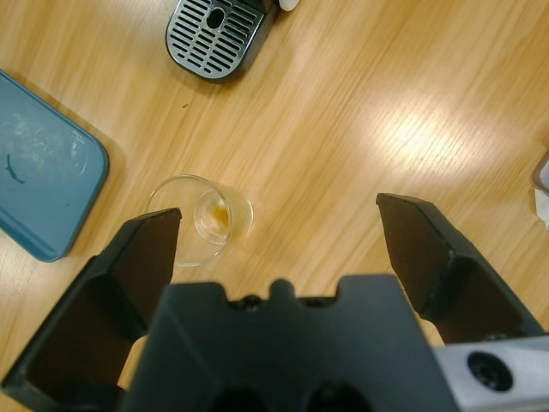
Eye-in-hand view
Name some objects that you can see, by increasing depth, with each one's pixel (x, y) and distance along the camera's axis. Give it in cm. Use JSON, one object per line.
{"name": "black coffee machine", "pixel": [214, 40], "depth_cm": 23.6}
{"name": "clear glass cup", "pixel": [214, 215], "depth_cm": 28.0}
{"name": "blue plastic tray", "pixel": [52, 171], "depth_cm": 30.3}

